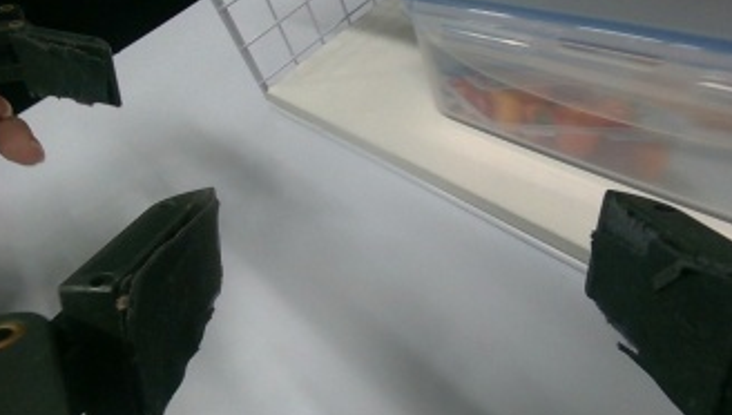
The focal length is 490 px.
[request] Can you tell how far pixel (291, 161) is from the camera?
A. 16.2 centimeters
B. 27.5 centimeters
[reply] B. 27.5 centimeters
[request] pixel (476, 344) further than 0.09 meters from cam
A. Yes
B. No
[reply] A. Yes
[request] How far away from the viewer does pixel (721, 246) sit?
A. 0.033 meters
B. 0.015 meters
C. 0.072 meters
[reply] C. 0.072 meters
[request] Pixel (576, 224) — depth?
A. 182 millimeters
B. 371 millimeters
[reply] A. 182 millimeters
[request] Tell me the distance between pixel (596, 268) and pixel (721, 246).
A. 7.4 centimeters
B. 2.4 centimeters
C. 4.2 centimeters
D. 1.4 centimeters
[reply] B. 2.4 centimeters
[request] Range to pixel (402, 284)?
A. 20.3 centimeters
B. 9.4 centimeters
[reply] A. 20.3 centimeters
